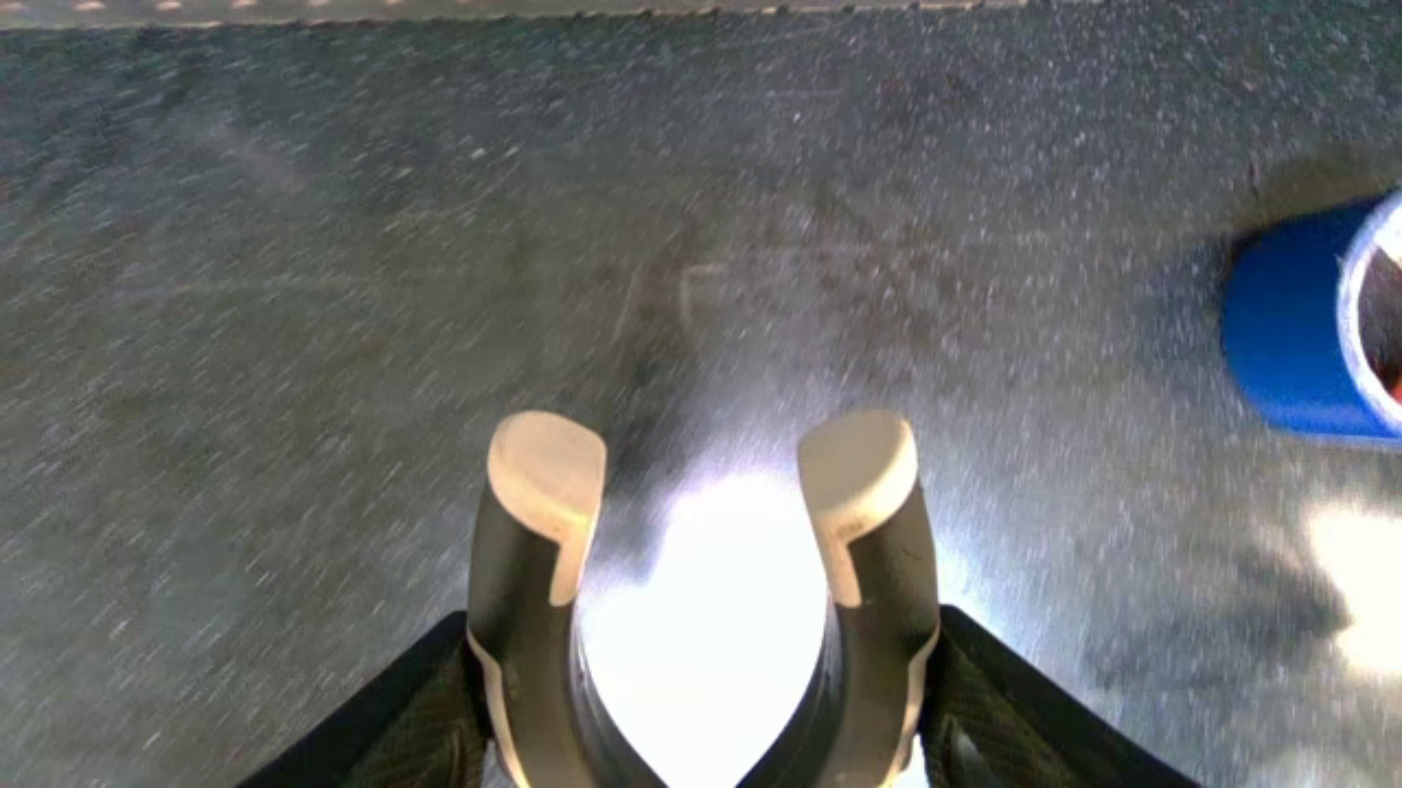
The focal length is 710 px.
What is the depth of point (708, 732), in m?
0.270
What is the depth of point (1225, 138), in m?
0.280
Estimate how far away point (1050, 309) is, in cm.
27.7
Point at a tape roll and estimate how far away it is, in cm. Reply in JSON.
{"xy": [1315, 307], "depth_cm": 24.2}
